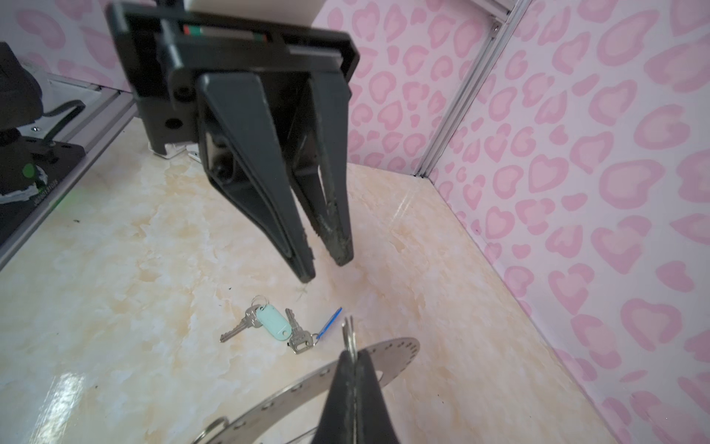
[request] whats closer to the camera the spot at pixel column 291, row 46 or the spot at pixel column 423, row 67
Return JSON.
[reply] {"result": "spot at pixel column 291, row 46"}
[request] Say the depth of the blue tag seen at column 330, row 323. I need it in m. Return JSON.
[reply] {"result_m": 0.314}
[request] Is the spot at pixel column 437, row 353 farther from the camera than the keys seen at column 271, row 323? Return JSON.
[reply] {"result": true}
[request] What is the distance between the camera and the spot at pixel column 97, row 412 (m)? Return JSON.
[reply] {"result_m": 0.196}
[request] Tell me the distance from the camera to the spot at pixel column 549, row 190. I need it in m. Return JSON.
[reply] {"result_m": 0.481}
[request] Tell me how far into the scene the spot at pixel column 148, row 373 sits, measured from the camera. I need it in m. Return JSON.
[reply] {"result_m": 0.223}
